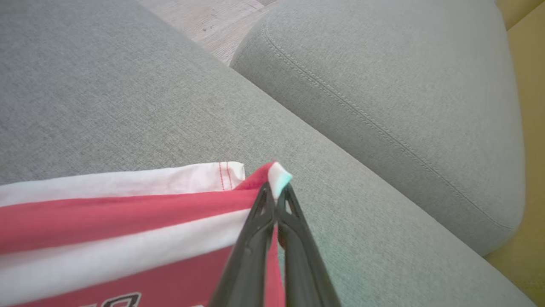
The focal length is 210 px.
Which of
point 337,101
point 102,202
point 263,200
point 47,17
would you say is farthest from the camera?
point 337,101

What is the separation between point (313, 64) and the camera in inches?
11.39

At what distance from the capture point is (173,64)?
18.3 centimetres

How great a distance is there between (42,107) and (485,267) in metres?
0.418

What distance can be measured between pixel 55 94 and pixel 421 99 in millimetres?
403

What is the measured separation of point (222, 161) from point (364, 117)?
0.226 m

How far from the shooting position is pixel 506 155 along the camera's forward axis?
327 millimetres

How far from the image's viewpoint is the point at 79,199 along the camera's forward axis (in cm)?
11.0

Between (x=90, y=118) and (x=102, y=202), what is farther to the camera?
(x=90, y=118)

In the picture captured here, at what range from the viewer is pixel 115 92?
149 mm

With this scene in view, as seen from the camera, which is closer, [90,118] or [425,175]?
[90,118]

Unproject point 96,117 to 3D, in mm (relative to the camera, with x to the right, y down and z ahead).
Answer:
(-118, -35, 136)

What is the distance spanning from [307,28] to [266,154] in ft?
0.783

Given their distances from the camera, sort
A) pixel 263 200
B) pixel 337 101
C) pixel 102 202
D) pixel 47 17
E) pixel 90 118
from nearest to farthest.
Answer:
pixel 263 200 < pixel 102 202 < pixel 90 118 < pixel 47 17 < pixel 337 101

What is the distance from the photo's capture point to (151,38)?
0.625 ft

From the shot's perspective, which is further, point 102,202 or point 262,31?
point 262,31

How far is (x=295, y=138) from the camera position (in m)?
0.194

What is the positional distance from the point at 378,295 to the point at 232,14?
979 mm

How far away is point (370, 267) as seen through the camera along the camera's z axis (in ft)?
0.513

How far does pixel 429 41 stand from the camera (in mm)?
359

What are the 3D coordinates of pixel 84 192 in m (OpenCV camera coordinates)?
(-0.104, 0.012, 0.112)

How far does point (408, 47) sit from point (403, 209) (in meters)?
0.284

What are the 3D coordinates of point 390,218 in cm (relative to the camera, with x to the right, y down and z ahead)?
(10.6, 4.3, 18.8)
